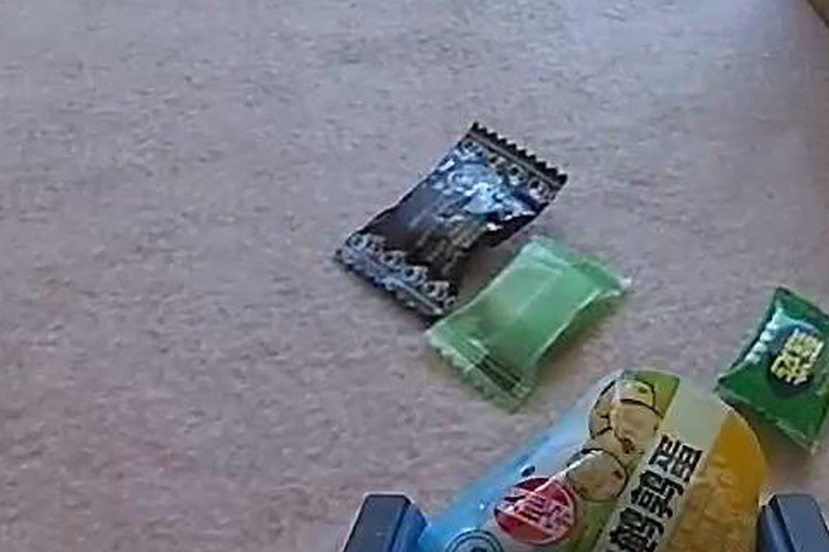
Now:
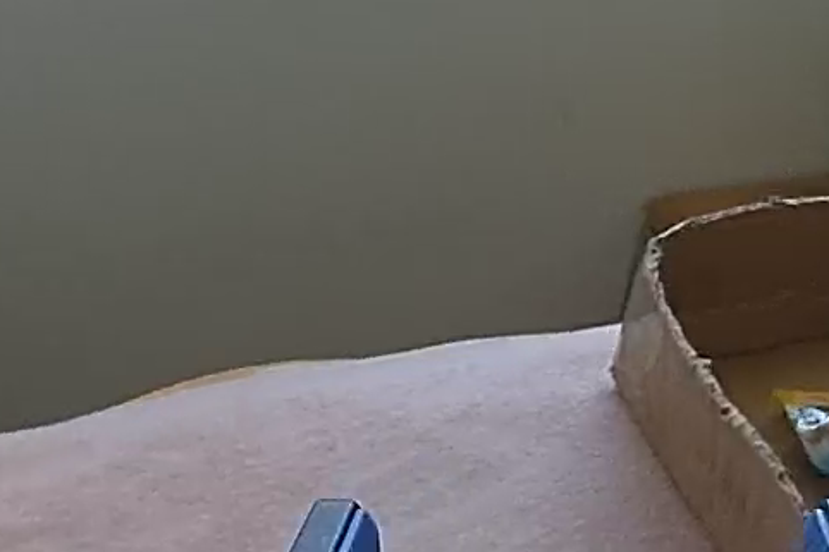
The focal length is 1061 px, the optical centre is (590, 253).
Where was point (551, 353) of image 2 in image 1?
out of view
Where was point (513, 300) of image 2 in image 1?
hidden
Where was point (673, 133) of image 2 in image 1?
out of view
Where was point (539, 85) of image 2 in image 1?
out of view
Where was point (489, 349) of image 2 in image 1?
out of view
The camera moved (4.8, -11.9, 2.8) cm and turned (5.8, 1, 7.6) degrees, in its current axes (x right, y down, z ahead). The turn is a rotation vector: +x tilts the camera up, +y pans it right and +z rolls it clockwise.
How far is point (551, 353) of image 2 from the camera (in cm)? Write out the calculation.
Same point in image 1: out of view, so can't triangulate
Depth by eye ≈ 37.4 cm
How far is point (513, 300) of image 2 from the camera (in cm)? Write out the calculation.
Same point in image 1: hidden, so can't triangulate
Depth by eye ≈ 92.5 cm
